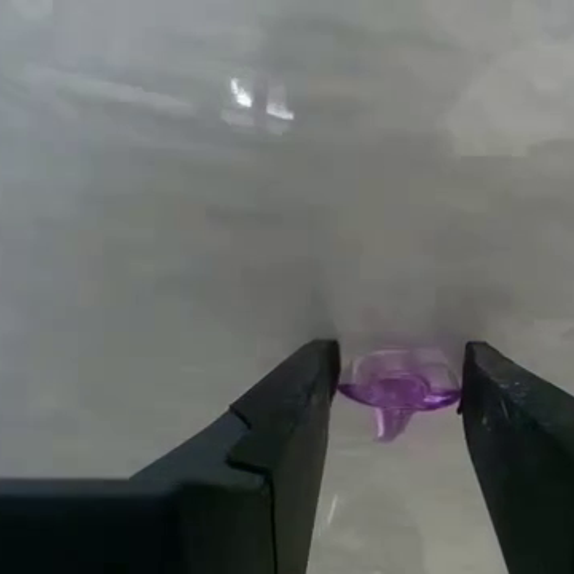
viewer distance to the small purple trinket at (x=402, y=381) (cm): 10.6
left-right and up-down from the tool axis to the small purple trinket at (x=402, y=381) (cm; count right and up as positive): [-0.1, 0.0]
